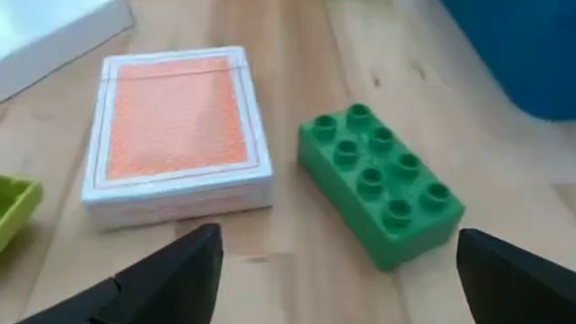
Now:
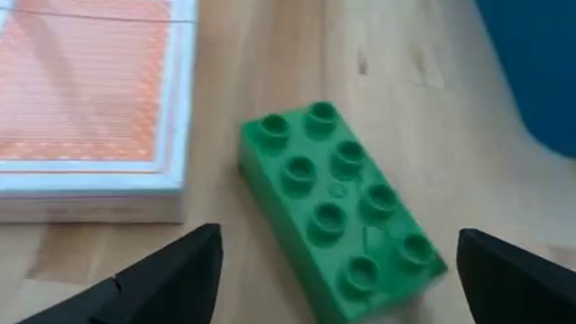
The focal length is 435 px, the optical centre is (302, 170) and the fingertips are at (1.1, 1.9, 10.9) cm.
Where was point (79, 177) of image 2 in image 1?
[201, 178]
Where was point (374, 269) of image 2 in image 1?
[409, 206]
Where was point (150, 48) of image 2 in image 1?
[222, 88]
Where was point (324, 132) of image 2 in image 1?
[360, 125]
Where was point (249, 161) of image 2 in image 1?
[308, 152]
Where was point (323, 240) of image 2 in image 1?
[369, 194]
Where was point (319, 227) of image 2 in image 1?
[366, 183]
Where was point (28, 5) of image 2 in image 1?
[129, 75]
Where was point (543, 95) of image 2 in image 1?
[520, 75]
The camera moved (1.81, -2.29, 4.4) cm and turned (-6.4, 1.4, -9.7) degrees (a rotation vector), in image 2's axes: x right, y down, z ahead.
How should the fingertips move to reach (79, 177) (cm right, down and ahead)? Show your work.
Match in image 1: (201, 178)
Lens distortion: small
Corrected for the turn = (201, 178) rotated by (6.4, -1.4, 9.7) degrees = (193, 111)
Disparity in x = 193 - 79 = 114 px
Pixels from centre = 193 - 302 = -109 px
Depth = (focal length × move right - pixels from centre × move ahead) / disparity = (435 × 1.81 - (-109) × 4.4) / 114 = (787.35 - (-479.6)) / 114 = 1266.95 / 114 = 11.1 cm
Right of the camera = (x - centre x) × depth / focal length = (79 - 302) × 11.1 / 435 = -5.7 cm
Down from the camera = (y - centre y) × depth / focal length = (177 - 170) × 11.1 / 435 = 0.2 cm
Offset = (right, down, depth) - fingertips = (-5.7, 0.2, 11.1) - (1.1, 1.9, 10.9) = (-6.8, -1.7, 0.2) cm
Would closing now pinch that exact spot? no
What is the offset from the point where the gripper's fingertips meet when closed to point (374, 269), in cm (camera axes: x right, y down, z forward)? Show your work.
Match in image 1: (409, 206)
Lens distortion: small
Corrected for the turn = (409, 206) rotated by (6.4, -1.4, 9.7) degrees = (394, 174)
Disparity in y = 174 - 269 = -95 px
Pixels from centre = 174 - 170 = 4 px
Depth = (focal length × move down - pixels from centre × move ahead) / disparity = (435 × (-2.29) - 4 × 4.4) / (-95) = (-996.15 - 17.6) / (-95) = -1013.75 / (-95) = 10.7 cm
Right of the camera = (x - centre x) × depth / focal length = (374 - 302) × 10.7 / 435 = 1.8 cm
Down from the camera = (y - centre y) × depth / focal length = (269 - 170) × 10.7 / 435 = 2.4 cm
Offset = (right, down, depth) - fingertips = (1.8, 2.4, 10.7) - (1.1, 1.9, 10.9) = (0.7, 0.5, -0.2) cm
Would closing now pinch that exact spot? yes
